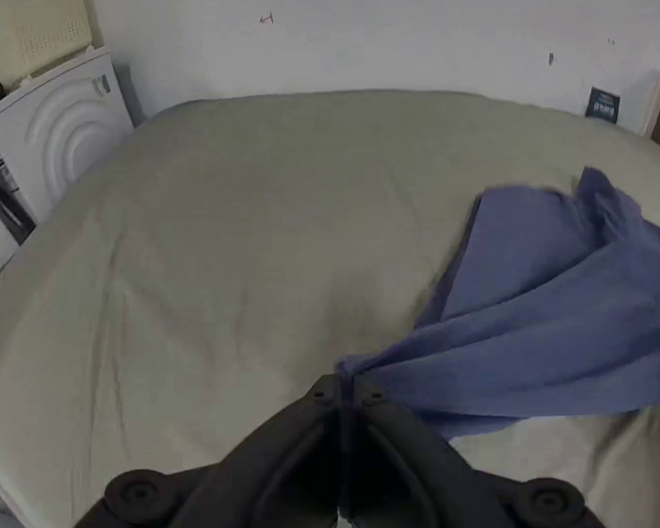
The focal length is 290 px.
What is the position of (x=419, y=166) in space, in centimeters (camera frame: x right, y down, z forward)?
(14.1, -15.6, 43.4)

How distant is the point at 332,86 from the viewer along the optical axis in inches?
34.17

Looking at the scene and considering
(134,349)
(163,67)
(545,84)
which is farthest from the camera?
(163,67)

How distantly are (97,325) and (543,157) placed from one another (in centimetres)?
79.3

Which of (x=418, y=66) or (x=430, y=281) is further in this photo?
(x=418, y=66)

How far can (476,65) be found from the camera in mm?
735

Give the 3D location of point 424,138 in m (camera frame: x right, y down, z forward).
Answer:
(0.181, -0.245, 0.511)

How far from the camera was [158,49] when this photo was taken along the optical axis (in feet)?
2.551

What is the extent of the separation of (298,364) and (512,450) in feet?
0.632

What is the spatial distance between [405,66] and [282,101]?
417 mm

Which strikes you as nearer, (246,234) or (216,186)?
(246,234)

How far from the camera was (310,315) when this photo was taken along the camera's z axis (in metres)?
0.267

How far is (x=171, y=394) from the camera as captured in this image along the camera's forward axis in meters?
0.222

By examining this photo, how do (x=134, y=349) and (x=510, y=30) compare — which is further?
(x=510, y=30)

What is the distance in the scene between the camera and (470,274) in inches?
10.50

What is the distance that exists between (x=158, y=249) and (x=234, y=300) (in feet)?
0.527

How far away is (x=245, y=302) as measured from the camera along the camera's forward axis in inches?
11.11

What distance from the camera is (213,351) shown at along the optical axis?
0.249 meters

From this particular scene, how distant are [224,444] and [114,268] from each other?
29.3 centimetres

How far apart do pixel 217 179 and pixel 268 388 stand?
362 mm

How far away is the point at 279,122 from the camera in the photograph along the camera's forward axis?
622 millimetres

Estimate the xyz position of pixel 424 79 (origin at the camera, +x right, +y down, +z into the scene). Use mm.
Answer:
(307, -615, 806)

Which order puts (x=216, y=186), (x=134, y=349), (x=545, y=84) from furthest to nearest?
(x=545, y=84) > (x=216, y=186) > (x=134, y=349)
